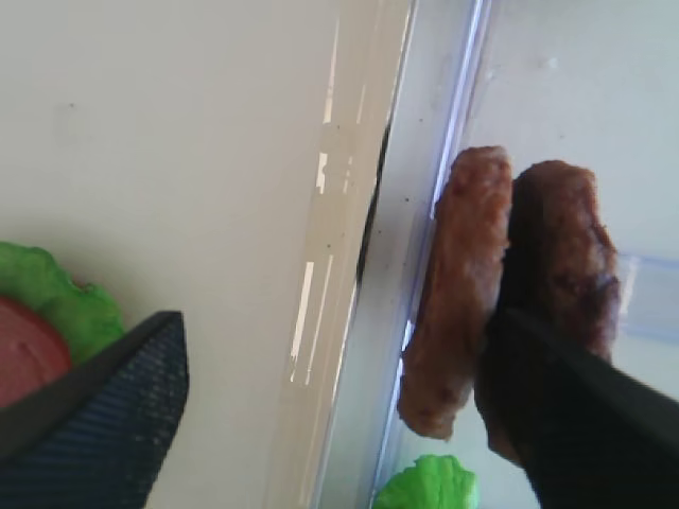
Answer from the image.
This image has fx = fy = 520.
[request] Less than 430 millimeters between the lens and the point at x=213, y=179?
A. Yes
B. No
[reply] A. Yes
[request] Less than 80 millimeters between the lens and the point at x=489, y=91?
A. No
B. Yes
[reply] A. No
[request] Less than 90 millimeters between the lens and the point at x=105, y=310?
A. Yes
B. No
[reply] B. No
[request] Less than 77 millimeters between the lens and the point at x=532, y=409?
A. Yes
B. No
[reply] B. No
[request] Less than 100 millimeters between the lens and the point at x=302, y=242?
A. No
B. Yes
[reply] A. No
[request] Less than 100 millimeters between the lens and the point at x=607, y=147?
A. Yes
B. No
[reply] B. No
